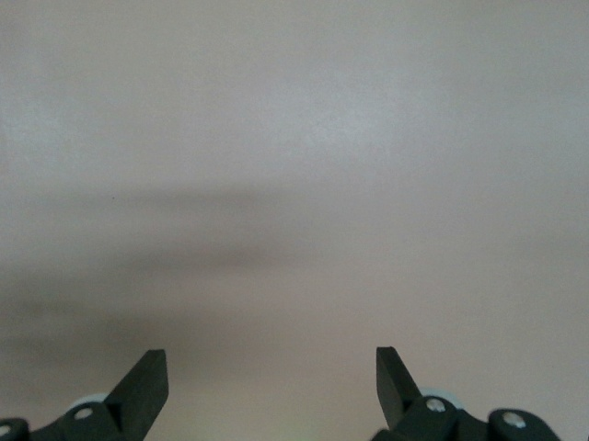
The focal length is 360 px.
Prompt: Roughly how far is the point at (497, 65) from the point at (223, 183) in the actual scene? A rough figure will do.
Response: 475 millimetres

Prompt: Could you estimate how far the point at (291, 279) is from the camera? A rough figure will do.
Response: 609 millimetres

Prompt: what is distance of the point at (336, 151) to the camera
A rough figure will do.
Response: 573 millimetres

